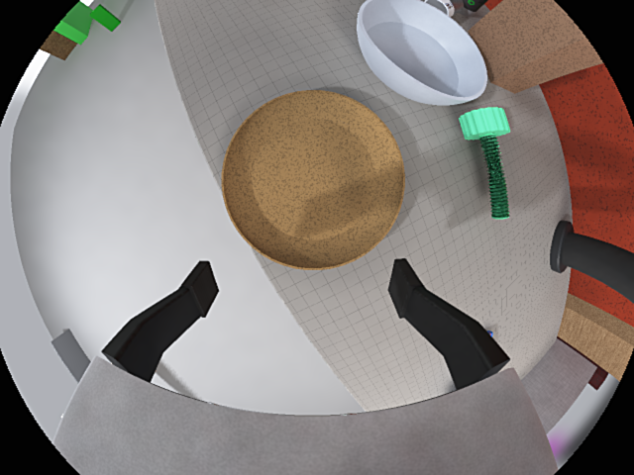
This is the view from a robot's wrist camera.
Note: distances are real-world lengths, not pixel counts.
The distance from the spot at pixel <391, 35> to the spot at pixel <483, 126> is 12.2 cm.
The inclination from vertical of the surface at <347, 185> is 90°.
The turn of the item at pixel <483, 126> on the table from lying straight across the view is 76°.
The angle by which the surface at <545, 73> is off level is 90°.
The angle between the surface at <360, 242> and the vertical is 60°.
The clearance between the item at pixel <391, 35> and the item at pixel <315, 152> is 3.2 cm.
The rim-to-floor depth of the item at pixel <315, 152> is 1.2 cm.
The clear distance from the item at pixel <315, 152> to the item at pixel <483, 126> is 7.2 cm.
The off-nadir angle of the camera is 11°.
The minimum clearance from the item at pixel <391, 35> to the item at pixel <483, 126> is 0.8 cm.
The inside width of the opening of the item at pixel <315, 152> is 13.2 cm.
